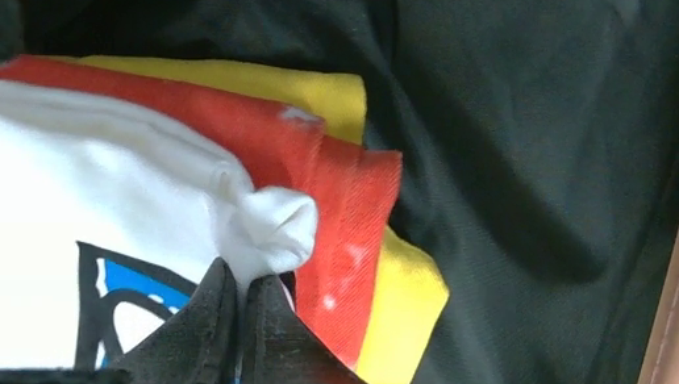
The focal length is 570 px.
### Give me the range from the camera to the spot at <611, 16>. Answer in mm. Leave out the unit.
160

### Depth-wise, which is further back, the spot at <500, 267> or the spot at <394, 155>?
spot at <500, 267>

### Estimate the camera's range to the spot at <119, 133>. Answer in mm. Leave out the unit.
154

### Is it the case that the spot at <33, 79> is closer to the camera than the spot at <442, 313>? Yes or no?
Yes.

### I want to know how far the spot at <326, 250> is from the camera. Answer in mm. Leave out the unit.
167

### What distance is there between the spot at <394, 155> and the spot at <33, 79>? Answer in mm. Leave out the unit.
113

